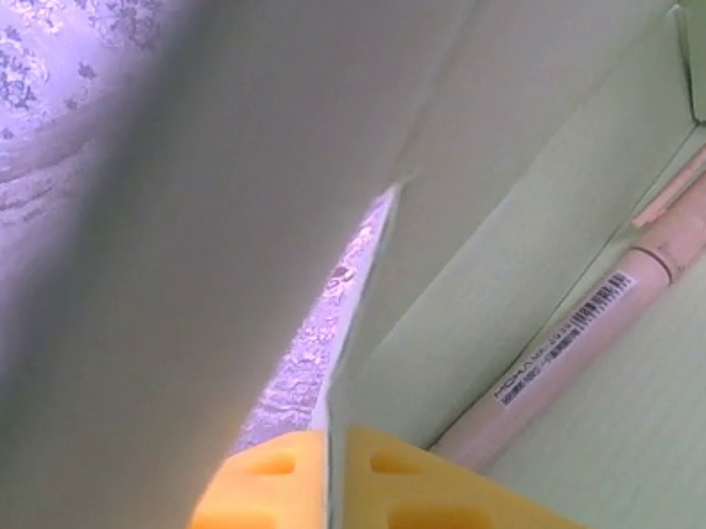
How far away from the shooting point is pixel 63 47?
47.9 cm

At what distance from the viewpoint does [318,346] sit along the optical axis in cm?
21.1

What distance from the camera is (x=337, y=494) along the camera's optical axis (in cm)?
7.5

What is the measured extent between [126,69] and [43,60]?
0.060 m

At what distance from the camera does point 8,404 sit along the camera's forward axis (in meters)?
0.254

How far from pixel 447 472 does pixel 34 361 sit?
0.231 meters

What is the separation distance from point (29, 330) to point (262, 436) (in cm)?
14.5

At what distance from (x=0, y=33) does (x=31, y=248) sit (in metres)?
0.218

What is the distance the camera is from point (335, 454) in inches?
3.29

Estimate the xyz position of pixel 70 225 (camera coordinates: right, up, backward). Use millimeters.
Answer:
(-142, 20, -347)

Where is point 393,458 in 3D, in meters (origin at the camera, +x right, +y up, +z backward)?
(0.005, -0.022, -0.083)

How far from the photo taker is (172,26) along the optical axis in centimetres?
46.8

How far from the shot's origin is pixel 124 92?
46.5 centimetres

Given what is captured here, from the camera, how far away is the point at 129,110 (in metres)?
0.431
